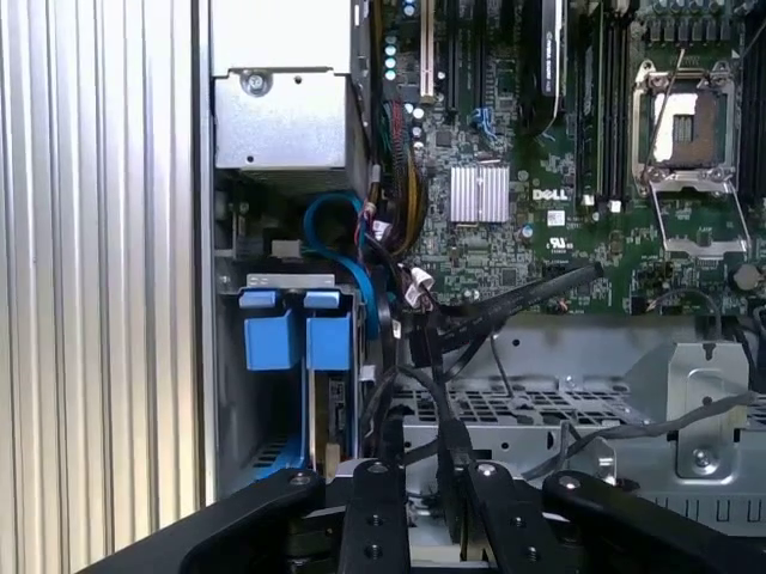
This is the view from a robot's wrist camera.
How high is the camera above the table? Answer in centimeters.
38.4 cm
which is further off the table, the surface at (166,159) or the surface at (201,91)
the surface at (201,91)
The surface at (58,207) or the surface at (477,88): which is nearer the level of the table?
the surface at (58,207)
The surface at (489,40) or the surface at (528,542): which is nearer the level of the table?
the surface at (489,40)
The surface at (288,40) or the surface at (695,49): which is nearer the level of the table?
the surface at (695,49)
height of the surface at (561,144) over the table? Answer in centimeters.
1.9 cm
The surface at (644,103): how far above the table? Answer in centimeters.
2.0 cm
